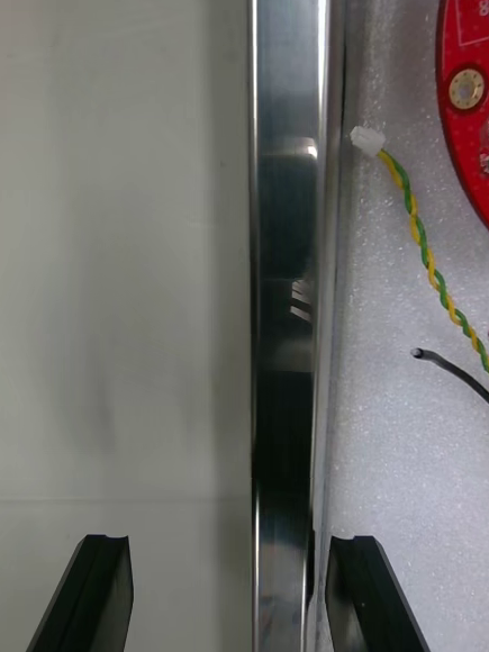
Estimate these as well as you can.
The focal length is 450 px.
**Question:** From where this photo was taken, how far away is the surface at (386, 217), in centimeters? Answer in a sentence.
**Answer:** The distance between the lens and the surface at (386, 217) is 9.3 cm.

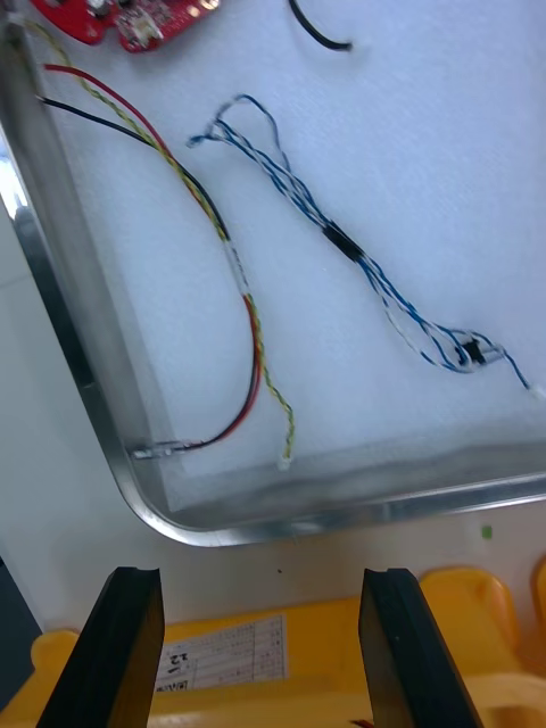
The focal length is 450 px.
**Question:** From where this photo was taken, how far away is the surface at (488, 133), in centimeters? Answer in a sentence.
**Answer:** The distance between the lens and the surface at (488, 133) is 16.9 cm.

